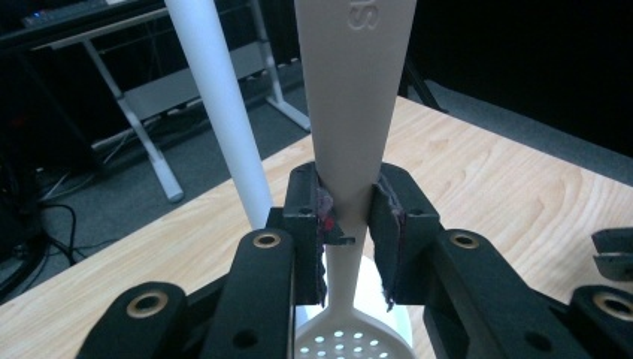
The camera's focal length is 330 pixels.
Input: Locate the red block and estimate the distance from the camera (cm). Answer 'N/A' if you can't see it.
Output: N/A
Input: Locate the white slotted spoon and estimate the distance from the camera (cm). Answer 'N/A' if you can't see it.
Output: [351, 133], 7.9 cm
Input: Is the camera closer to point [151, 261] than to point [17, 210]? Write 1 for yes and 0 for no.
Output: 1
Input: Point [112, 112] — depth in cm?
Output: 176.2
